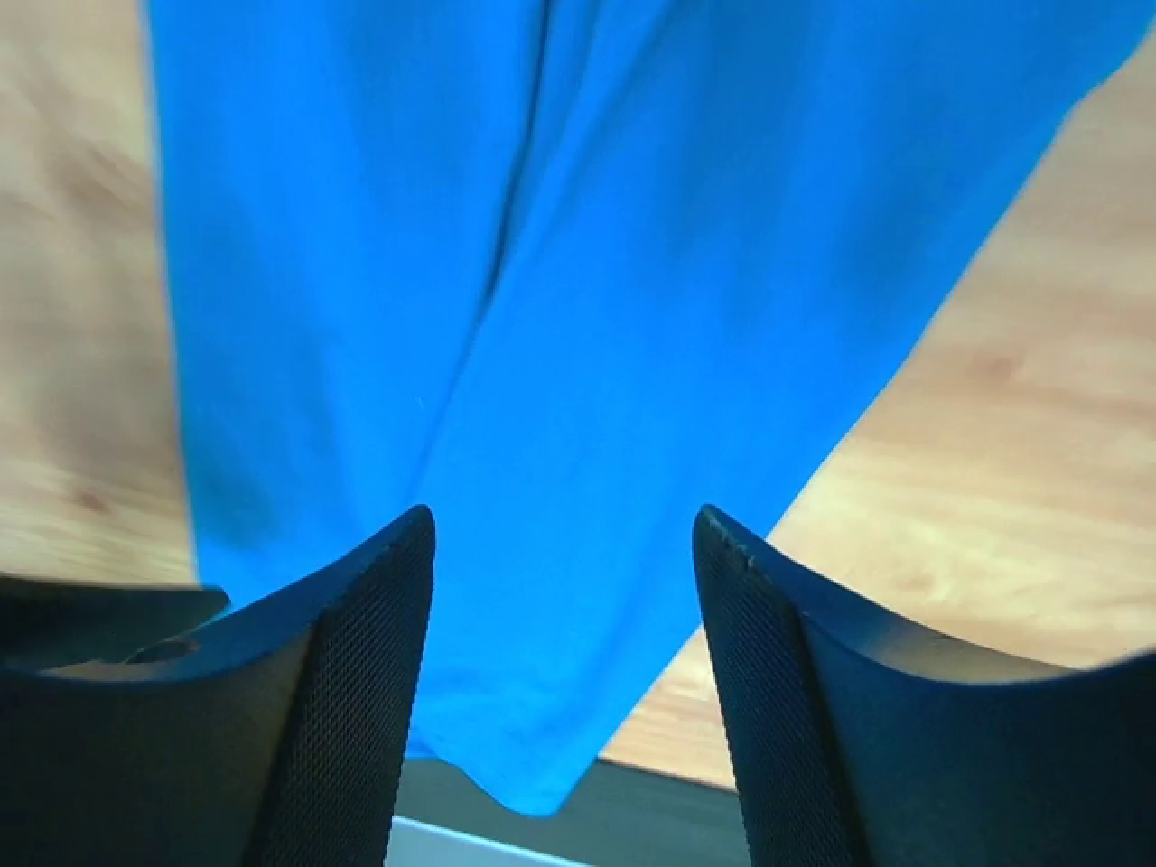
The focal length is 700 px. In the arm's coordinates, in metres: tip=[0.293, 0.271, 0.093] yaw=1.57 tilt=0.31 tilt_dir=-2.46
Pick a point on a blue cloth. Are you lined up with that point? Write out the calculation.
Blue cloth: pixel (564, 271)
Where the gripper would land: (619, 343)
Gap right in the image ≈ -0.017 m
Gap up in the image ≈ 0.022 m
Image right, in the arm's axes = (cos(yaw), sin(yaw)) = (cos(1.57), sin(1.57)) = (0.001, 1.000)
Image up, in the arm's axes = (-sin(yaw), cos(yaw)) = (-1.000, 0.001)
Move = gap right × image right + gap up × image up = -0.017 × (0.001, 1.000) + 0.022 × (-1.000, 0.001) = (-0.022, -0.017) m
Goal = tip + move = (0.293, 0.271) + (-0.022, -0.017) = (0.271, 0.254) m
Distance to move = √((-0.022)² + (-0.017)²) = 0.028 m
Lined up (within 0.02 m)? 0.028 ≥ 0.02, so no
